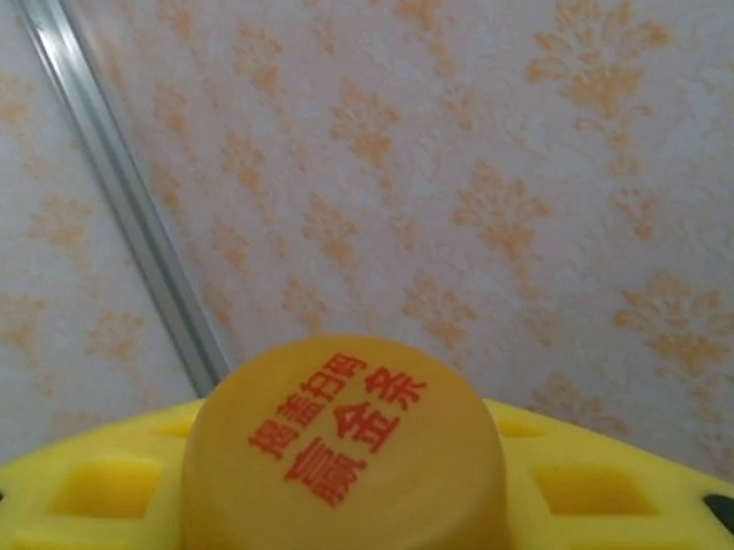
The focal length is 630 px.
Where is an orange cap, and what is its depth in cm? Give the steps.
Pixel: (346, 454)
Opposite edges: (184, 457), (502, 457)
Size in the image = 502 - 184 = 318 px
Actual size ~ 3.2 cm
Distance = focal length * actual size / size in the image = 630 * 3.2 / 318 = 6.3 cm
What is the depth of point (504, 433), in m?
0.079
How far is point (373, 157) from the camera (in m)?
0.364
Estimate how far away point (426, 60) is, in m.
0.309
